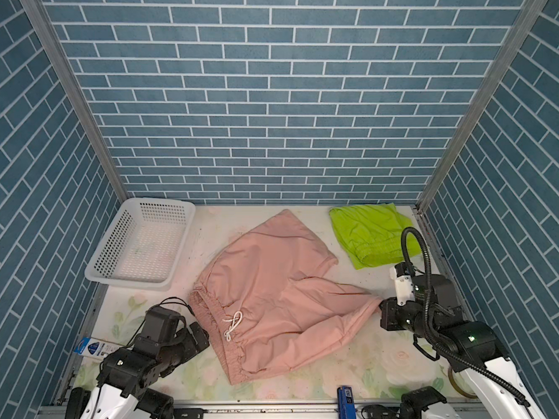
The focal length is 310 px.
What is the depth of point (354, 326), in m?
0.786
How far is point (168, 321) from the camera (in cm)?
60.5
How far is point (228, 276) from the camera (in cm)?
101.3
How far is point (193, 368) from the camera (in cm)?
84.7
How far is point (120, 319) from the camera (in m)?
0.942
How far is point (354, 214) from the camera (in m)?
1.155
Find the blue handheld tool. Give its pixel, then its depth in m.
(345, 395), 0.765 m
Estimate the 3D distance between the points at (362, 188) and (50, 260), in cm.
107.0
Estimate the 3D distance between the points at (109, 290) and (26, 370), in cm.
31.6
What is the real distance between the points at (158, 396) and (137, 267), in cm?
49.9
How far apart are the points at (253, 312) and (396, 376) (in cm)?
42.8
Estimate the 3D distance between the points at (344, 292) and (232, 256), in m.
0.392
